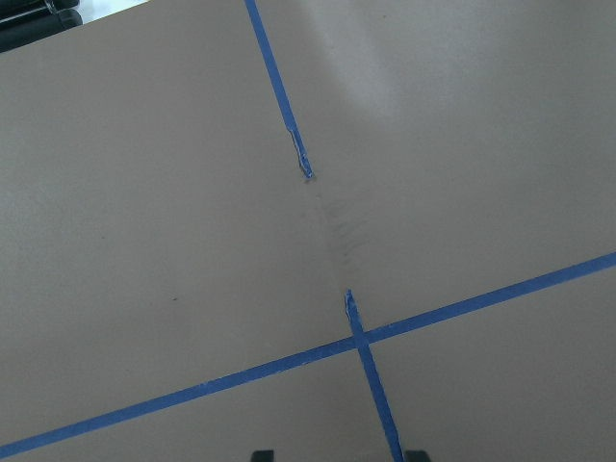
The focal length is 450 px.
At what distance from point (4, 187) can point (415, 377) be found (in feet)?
1.42

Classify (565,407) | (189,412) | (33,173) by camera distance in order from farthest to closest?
(33,173) > (189,412) > (565,407)

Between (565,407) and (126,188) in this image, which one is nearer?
(565,407)

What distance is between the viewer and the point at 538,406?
0.34 meters

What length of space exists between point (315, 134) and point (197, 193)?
0.12 meters

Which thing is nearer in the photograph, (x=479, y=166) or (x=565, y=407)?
(x=565, y=407)

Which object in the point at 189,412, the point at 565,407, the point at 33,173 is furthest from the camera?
the point at 33,173

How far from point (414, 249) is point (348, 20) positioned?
240mm

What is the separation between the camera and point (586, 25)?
412 millimetres

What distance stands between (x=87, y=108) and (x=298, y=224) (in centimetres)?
25.7

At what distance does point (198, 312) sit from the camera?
0.39 m

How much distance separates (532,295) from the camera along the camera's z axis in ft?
1.18

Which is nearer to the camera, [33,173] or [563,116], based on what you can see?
[563,116]

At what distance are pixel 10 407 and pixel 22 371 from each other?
0.03 metres

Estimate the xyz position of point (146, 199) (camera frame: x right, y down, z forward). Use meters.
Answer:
(-0.153, -0.032, 0.424)

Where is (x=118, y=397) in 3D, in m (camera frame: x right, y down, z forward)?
(-0.161, 0.140, 0.380)

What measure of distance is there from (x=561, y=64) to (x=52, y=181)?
49.5 cm

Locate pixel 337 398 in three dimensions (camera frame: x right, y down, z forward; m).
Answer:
(0.023, 0.132, 0.358)

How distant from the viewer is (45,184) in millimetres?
442

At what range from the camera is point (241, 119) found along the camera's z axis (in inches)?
17.02

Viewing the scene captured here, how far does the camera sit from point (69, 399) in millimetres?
384

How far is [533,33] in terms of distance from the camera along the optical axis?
417mm

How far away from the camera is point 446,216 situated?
0.38 meters
